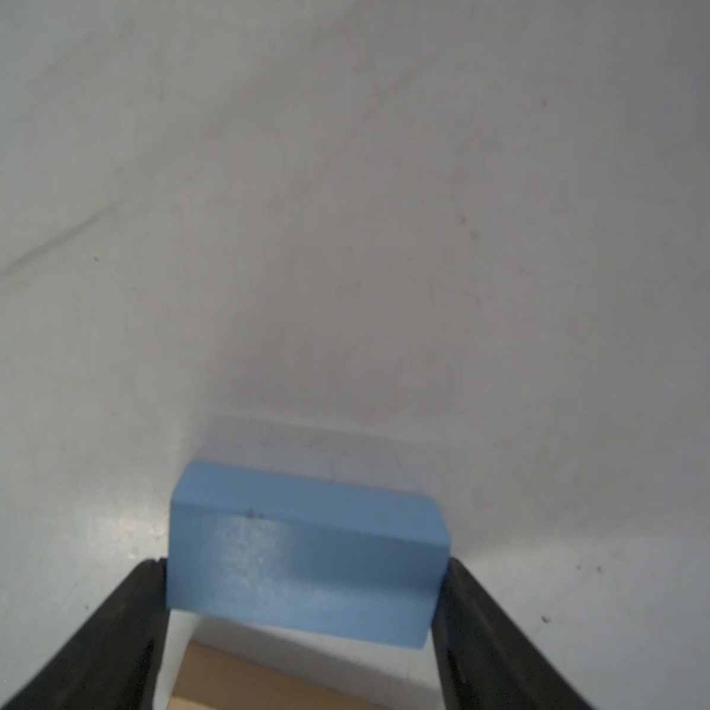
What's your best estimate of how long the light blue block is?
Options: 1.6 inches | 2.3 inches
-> 2.3 inches
